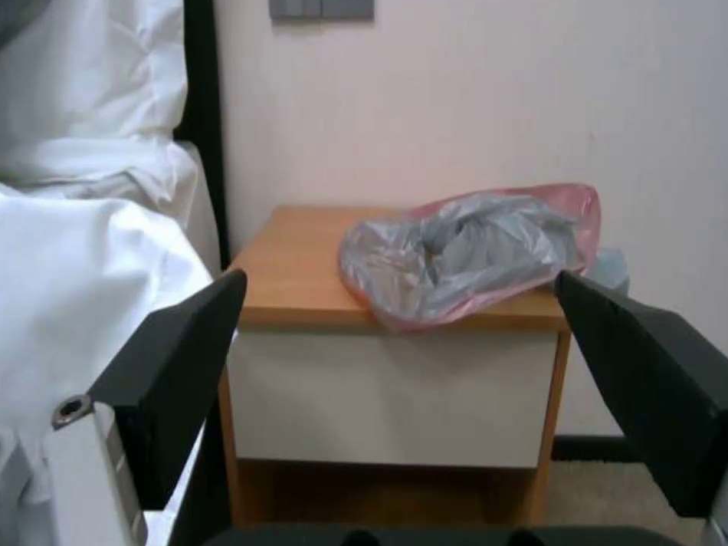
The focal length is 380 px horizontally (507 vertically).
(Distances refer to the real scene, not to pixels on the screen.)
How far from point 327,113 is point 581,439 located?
0.74 metres

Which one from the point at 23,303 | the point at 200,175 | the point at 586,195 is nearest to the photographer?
the point at 23,303

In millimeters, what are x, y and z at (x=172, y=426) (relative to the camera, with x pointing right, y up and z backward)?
(-39, -24, -76)

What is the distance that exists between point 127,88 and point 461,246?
429mm

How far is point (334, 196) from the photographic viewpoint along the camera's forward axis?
677 mm

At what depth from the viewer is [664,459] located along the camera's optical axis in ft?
0.26

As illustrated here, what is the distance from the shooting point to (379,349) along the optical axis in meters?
0.39

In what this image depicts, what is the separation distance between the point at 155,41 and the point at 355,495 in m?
0.62

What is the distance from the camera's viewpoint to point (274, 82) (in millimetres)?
632

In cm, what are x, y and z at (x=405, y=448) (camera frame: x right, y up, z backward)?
(4.8, -15.1, -43.0)

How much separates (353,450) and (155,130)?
0.40 metres

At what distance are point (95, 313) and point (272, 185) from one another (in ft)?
1.82

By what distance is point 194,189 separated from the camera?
1.611 ft

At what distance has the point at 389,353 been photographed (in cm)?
39.4

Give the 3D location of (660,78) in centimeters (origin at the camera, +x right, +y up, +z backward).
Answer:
(50.4, 24.8, -62.6)

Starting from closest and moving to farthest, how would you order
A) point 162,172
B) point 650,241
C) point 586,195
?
point 586,195, point 162,172, point 650,241

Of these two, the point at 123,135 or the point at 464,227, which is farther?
the point at 123,135

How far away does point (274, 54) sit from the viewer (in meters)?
0.62

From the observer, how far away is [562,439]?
813 mm

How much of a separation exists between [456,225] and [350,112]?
334 millimetres

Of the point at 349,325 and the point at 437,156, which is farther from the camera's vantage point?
the point at 437,156

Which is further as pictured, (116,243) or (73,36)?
(73,36)

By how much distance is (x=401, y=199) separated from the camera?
679 mm
